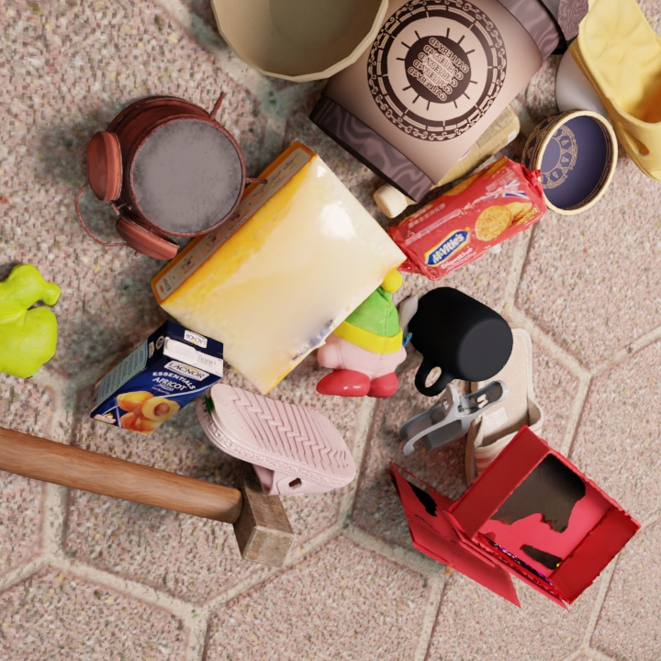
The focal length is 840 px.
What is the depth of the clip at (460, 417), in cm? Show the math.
Endpoints: (407, 454), (493, 380)
Actual span ≈ 12.9 cm
Span in the image = √((493 - 407)² + (454 - 380)²) = 113 px
Depth = focal length · actual span / span in the image = 840 · 12.9 / 113 = 95.9 cm
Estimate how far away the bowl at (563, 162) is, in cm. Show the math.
Endpoints: (569, 110), (569, 215)
Actual span ≈ 11.6 cm
Span in the image = 215 - 110 = 105 px
Depth = focal length · actual span / span in the image = 840 · 11.6 / 105 = 92.8 cm
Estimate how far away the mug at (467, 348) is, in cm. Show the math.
Endpoints: (437, 287), (436, 395)
Actual span ≈ 12.0 cm
Span in the image = √((437 - 436)² + (395 - 287)²) = 108 px
Depth = focal length · actual span / span in the image = 840 · 12.0 / 108 = 93.3 cm
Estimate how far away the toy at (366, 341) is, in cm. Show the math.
Endpoints: (392, 269), (367, 396)
Actual span ≈ 13.6 cm
Span in the image = √((392 - 367)² + (396 - 269)²) = 129 px
Depth = focal length · actual span / span in the image = 840 · 13.6 / 129 = 88.6 cm
